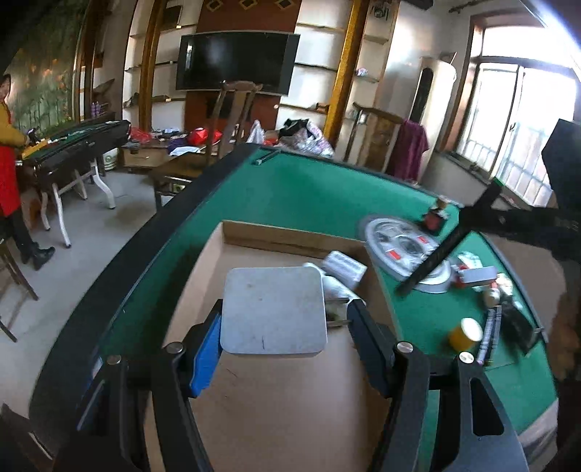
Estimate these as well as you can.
- the green felt table at 309,192 z-depth: 48.4 centimeters
- farther from lens, the point at 299,61 or the cardboard box at 291,240: The point at 299,61
- the white packet at 343,267 camera depth: 25.4 centimeters
- depth of the white plug adapter at 272,312: 10.1 centimeters
- depth gap the yellow cylinder at 465,332 vs the point at 351,388: 2.8 centimeters
